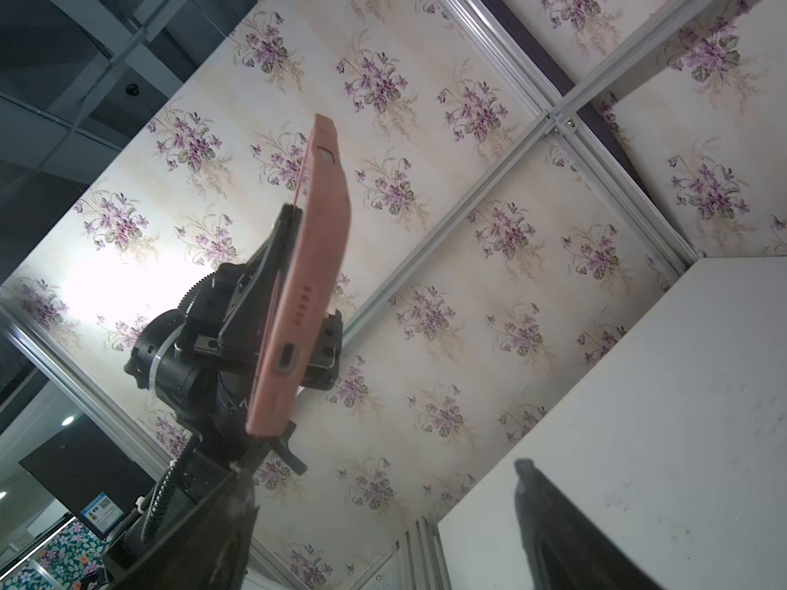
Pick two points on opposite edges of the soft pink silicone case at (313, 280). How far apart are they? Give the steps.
Actual size ≈ 1.2 cm
Edge pixels: (286, 274), (334, 285)
Size in pixels = √((334 - 286)² + (285 - 274)²) = 49 px
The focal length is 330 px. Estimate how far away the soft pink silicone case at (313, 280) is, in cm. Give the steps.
Distance = focal length × actual size / size in pixels = 330 × 1.2 / 49 = 8.1 cm
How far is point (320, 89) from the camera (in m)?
0.662
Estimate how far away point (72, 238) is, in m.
0.659
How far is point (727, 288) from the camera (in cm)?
54.1
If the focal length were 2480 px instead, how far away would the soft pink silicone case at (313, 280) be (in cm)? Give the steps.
Distance = focal length × actual size / size in pixels = 2480 × 1.2 / 49 = 60.7 cm
